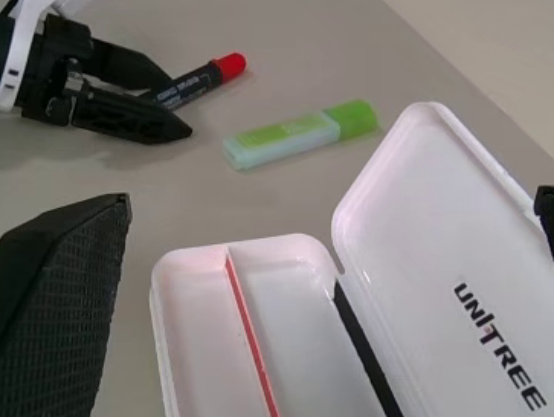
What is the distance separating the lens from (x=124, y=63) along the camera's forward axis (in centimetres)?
41.9

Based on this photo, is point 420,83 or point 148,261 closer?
point 148,261

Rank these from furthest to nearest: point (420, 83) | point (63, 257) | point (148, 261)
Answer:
point (420, 83) → point (148, 261) → point (63, 257)

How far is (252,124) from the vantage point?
42.0 cm

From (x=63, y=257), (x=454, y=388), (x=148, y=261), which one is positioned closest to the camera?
(x=63, y=257)

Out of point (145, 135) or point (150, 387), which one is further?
point (145, 135)

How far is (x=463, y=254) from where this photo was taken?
0.23 metres

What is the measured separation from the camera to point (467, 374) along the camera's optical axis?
22.1cm

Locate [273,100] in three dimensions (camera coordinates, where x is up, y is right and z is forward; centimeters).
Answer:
(8.2, -0.2, 44.8)

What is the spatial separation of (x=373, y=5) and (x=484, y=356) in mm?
465

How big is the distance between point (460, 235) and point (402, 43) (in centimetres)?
34.7

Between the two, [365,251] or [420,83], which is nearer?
[365,251]

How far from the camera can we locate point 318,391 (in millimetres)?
259

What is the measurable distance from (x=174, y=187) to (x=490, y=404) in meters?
0.22

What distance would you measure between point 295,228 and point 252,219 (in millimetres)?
25

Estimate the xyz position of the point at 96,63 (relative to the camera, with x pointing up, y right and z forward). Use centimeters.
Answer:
(10.0, -12.4, 40.9)

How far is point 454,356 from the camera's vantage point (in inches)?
8.97

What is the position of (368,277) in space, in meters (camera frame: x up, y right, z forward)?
(-0.031, 0.042, 0.275)

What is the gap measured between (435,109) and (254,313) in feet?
0.42

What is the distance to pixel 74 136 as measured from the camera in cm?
39.8

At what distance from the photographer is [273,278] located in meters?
0.31

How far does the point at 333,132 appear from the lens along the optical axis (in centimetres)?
40.0
